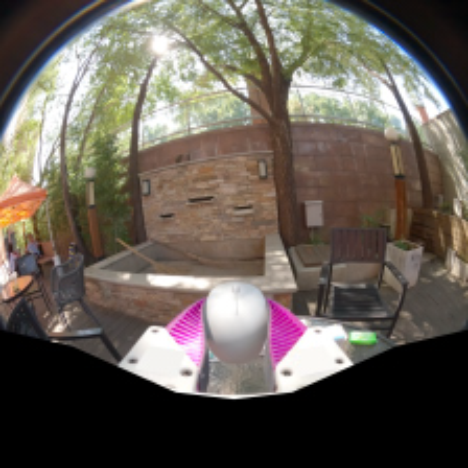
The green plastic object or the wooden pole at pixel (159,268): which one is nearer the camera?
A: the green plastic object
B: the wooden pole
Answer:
A
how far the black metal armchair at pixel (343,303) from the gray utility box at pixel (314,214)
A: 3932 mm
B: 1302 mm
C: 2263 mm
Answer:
C
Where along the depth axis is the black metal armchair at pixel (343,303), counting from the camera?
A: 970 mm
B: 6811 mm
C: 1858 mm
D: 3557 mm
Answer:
A
